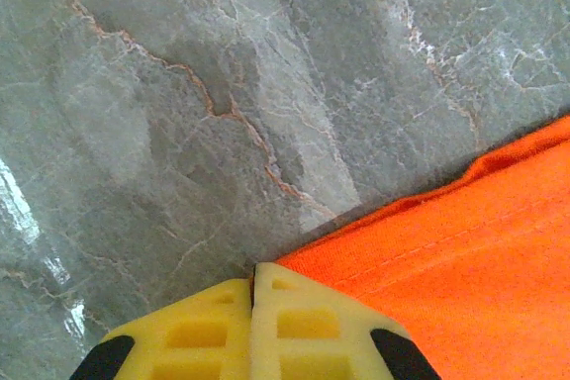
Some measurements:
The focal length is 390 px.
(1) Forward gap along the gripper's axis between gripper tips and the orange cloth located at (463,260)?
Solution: 7 mm
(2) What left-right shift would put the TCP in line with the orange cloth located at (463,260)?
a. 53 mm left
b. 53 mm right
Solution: b
